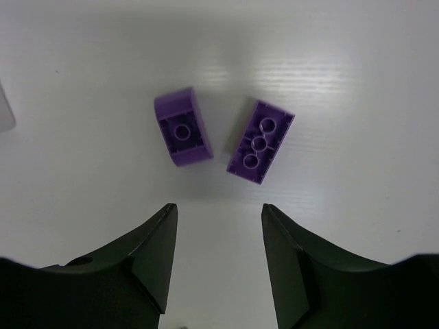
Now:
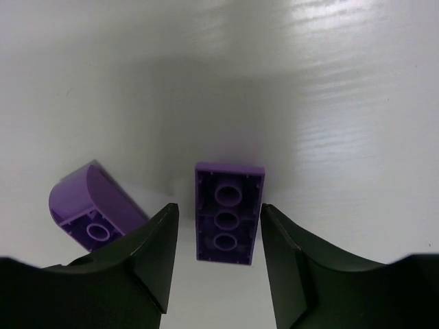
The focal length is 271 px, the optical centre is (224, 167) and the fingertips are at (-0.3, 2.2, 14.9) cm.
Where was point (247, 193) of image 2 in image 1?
[279, 127]
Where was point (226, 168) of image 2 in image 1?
[275, 106]
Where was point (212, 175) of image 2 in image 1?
[266, 107]
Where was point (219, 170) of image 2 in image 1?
[270, 105]
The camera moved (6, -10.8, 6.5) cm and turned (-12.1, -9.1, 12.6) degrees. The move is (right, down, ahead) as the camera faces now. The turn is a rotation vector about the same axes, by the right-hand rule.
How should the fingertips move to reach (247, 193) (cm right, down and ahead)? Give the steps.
Match in image 1: (279, 127)
Lens distortion: small
With the camera's turn undone = (279, 127) rotated by (12.1, 9.1, -12.6) degrees = (312, 45)
Disparity in y = 45 - 193 = -148 px
Pixels from centre = 45 - 167 = -122 px
Depth = (focal length * move down - pixels from centre * move ahead) / disparity = (271 * (-10.8) - (-122) * 6.5) / (-148) = (-2926.8 - (-793)) / (-148) = -2133.8 / (-148) = 14.4 cm
Right of the camera = (x - centre x) * depth / focal length = (247 - 224) * 14.4 / 271 = 1.2 cm
Down from the camera = (y - centre y) * depth / focal length = (193 - 167) * 14.4 / 271 = 1.4 cm
From the fingertips = (right, down, depth) - fingertips = (1.2, 1.4, 14.4) - (-0.3, 2.2, 14.9) = (1.5, -0.8, -0.5) cm
Would the fingertips close on that exact spot? yes
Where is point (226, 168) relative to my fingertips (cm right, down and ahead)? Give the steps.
Match in image 1: (275, 106)
Lens distortion: small
With the camera's turn undone = (275, 106) rotated by (12.1, 9.1, -12.6) degrees = (304, 22)
Disparity in y = 22 - 168 = -146 px
Pixels from centre = 22 - 167 = -145 px
Depth = (focal length * move down - pixels from centre * move ahead) / disparity = (271 * (-10.8) - (-145) * 6.5) / (-146) = (-2926.8 - (-942.5)) / (-146) = -1984.3 / (-146) = 13.6 cm
Right of the camera = (x - centre x) * depth / focal length = (226 - 224) * 13.6 / 271 = 0.1 cm
Down from the camera = (y - centre y) * depth / focal length = (168 - 167) * 13.6 / 271 = 0.1 cm
From the fingertips = (right, down, depth) - fingertips = (0.1, 0.1, 13.6) - (-0.3, 2.2, 14.9) = (0.4, -2.1, -1.3) cm
Would the fingertips close on that exact spot? no
